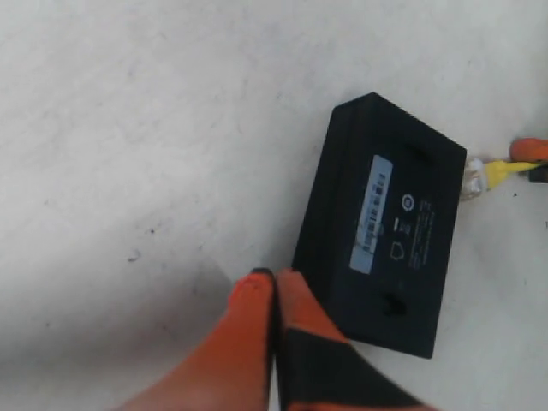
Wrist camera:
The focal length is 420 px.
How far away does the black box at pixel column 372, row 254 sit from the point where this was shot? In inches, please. ~5.2in
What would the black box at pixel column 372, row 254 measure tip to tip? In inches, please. ~3.0in
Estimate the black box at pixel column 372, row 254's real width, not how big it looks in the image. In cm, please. ~5.4cm
